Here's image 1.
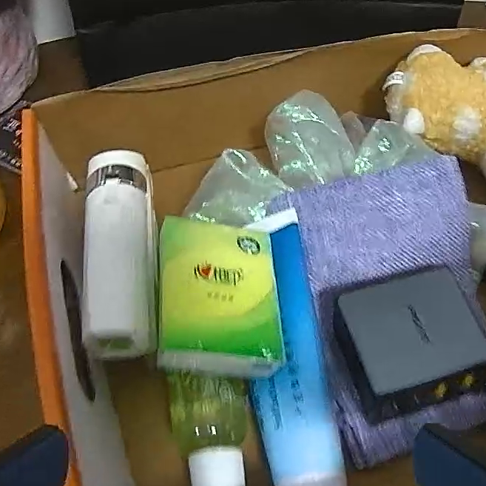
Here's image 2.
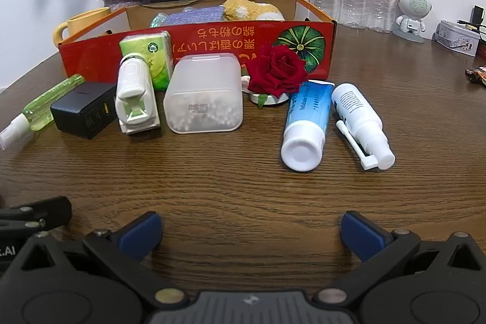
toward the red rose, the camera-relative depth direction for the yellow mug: closer
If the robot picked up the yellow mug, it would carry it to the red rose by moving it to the right in the frame.
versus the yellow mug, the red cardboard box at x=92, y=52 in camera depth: closer
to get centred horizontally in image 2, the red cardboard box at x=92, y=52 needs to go right.
